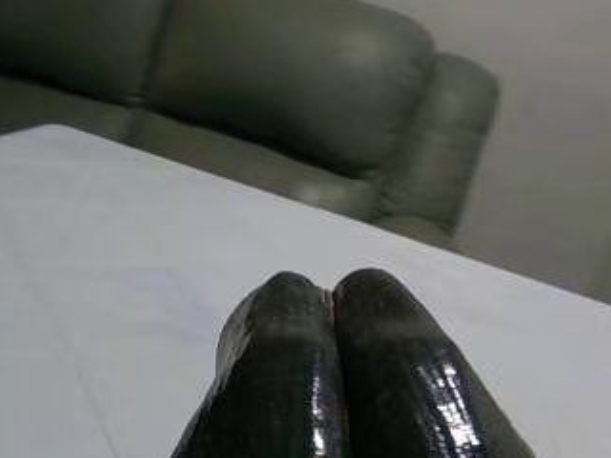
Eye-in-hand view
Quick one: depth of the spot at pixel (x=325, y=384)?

0.071 m

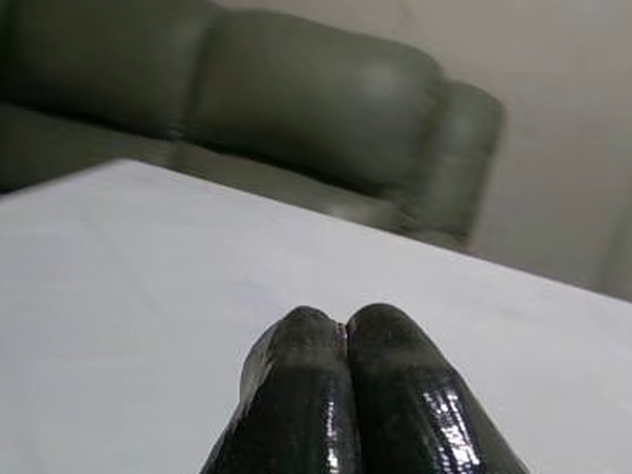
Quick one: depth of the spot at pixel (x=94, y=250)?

0.559 m

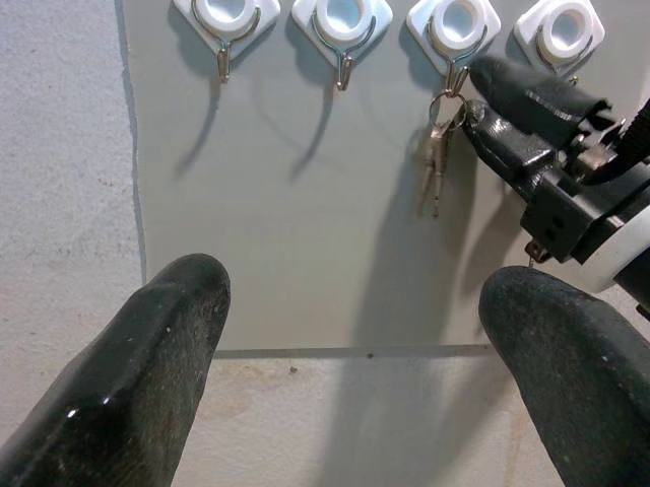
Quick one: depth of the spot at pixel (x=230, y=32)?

0.205 m

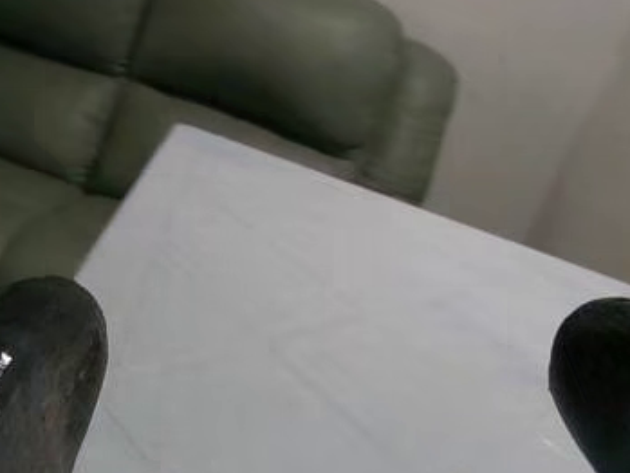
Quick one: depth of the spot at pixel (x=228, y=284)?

0.416 m

